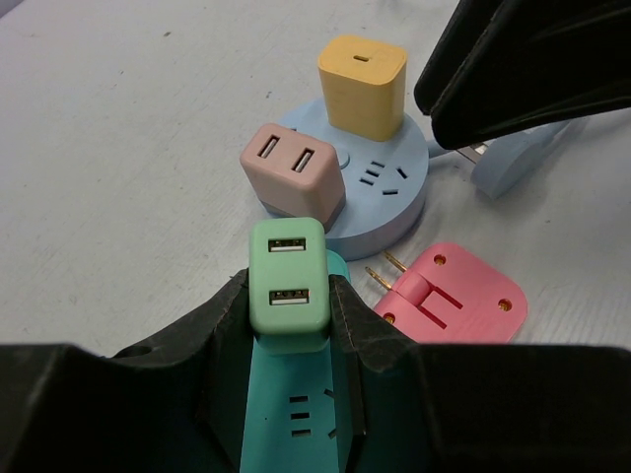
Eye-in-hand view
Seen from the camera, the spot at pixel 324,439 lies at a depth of 14.6cm.
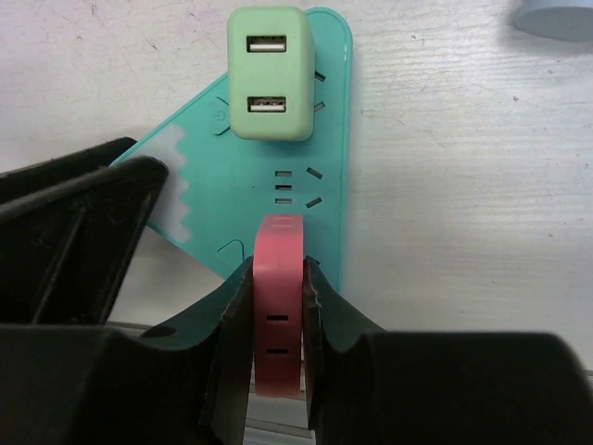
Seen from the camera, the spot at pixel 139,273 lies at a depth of 25.0cm.
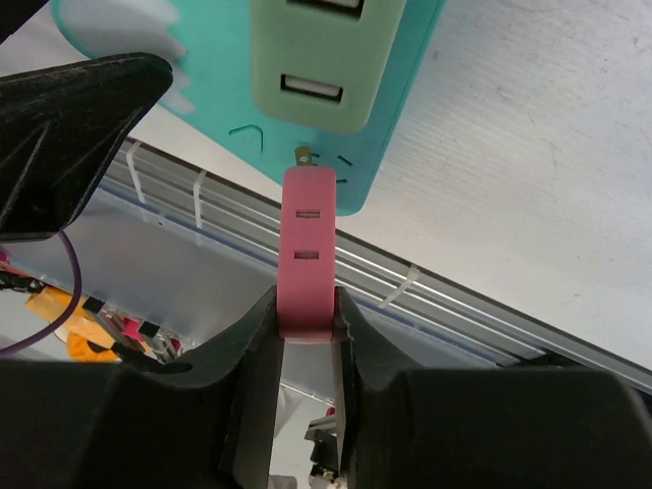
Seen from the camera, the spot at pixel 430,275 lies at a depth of 27.7cm.
